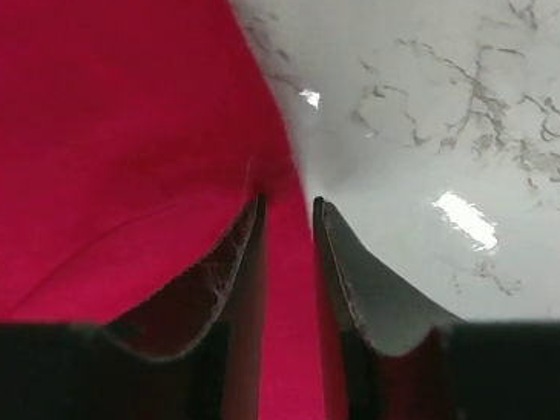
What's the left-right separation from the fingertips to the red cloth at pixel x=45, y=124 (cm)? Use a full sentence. The lateral move that lines the hand up with the red cloth at pixel x=45, y=124 is 5.9 cm left.
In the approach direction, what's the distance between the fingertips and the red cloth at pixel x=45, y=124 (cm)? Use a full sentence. The forward distance from the fingertips along the gripper's axis to the red cloth at pixel x=45, y=124 is 1.5 cm.
